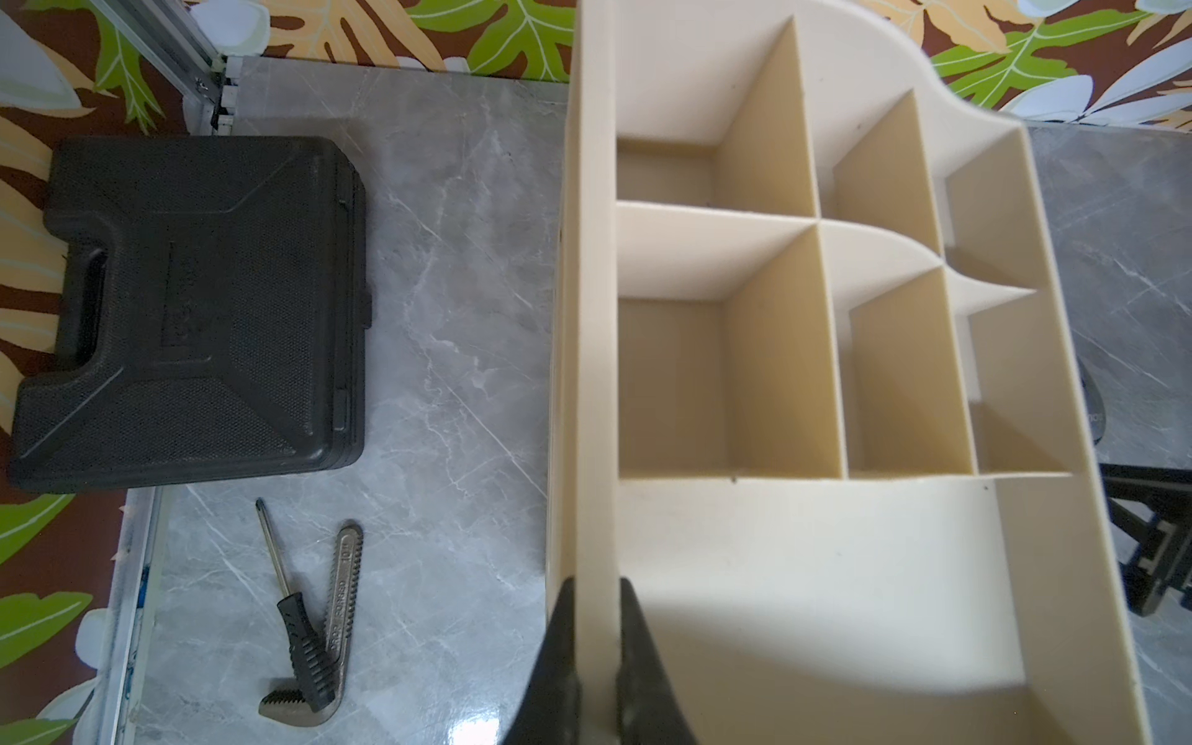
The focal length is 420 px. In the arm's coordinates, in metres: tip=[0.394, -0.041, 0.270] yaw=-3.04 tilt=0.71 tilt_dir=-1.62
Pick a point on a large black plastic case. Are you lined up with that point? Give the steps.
Large black plastic case: at (205, 381)
Spot straight below the gripper: (553, 511)
Offset right in the image ≈ -0.230 m
Offset up in the image ≈ 0.083 m
Image right, in the arm's axes = (cos(yaw), sin(yaw)) = (cos(-3.04), sin(-3.04)) = (-0.995, -0.101)
Image up, in the arm's axes = (-sin(yaw), cos(yaw)) = (0.101, -0.995)
Move = offset right × image right + offset up × image up = -0.230 × (-0.995, -0.101) + 0.083 × (0.101, -0.995) = (0.237, -0.059) m
New position = tip + move = (0.394, -0.041) + (0.237, -0.059) = (0.631, -0.100) m
Distance to move = √(0.237² + (-0.059)²) = 0.244 m
Lined up (within 0.02 m)? 0.244 ≥ 0.02, so no
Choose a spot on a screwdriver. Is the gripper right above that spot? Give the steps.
Screwdriver: at (308, 653)
Spot straight below the gripper: (553, 511)
Offset right in the image ≈ -0.167 m
Offset up in the image ≈ -0.084 m
Image right, in the arm's axes = (cos(yaw), sin(yaw)) = (cos(-3.04), sin(-3.04)) = (-0.995, -0.101)
Image up, in the arm's axes = (-sin(yaw), cos(yaw)) = (0.101, -0.995)
Move = offset right × image right + offset up × image up = -0.167 × (-0.995, -0.101) + (-0.084) × (0.101, -0.995) = (0.158, 0.100) m
New position = tip + move = (0.394, -0.041) + (0.158, 0.100) = (0.552, 0.059) m
Distance to move = √(0.158² + 0.100²) = 0.187 m
Lined up (within 0.02 m)? 0.187 ≥ 0.02, so no
